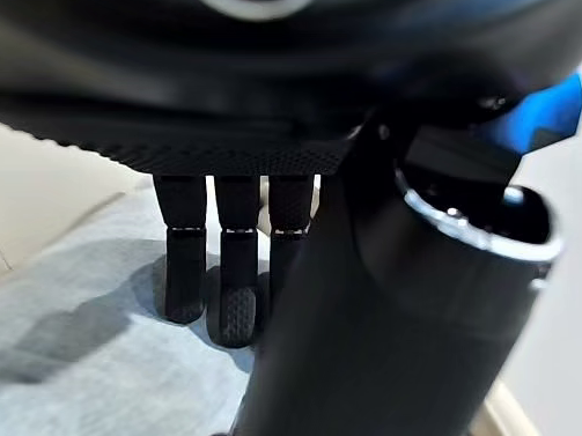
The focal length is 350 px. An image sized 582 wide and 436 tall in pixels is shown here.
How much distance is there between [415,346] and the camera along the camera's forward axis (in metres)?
0.064

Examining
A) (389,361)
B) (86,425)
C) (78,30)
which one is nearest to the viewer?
(78,30)

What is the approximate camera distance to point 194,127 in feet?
0.203

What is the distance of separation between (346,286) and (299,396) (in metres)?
0.029

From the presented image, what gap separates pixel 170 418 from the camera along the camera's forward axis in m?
0.131

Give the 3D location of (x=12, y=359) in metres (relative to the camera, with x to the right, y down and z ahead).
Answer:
(-0.109, 0.055, 0.136)

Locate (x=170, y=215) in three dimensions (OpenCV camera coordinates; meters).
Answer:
(-0.049, -0.001, 0.142)

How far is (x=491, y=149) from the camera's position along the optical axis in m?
0.068

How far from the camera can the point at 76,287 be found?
0.169 meters

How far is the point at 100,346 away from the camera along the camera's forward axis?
146mm

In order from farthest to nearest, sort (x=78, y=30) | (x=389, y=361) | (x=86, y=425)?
(x=86, y=425), (x=389, y=361), (x=78, y=30)

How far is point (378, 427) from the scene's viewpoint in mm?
75

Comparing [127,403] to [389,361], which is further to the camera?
[127,403]

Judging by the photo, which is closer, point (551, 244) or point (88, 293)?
point (551, 244)

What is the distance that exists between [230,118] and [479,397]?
7.6 cm

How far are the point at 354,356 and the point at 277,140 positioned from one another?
0.045 metres

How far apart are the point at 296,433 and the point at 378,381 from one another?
0.088ft

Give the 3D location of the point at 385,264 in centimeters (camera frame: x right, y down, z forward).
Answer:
(1.7, 0.8, 6.5)

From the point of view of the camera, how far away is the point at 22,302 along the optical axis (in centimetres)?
15.8

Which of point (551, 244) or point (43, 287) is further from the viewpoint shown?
point (43, 287)

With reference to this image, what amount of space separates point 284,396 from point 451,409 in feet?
0.116

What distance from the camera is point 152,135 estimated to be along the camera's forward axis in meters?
0.063

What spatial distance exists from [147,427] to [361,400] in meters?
0.095
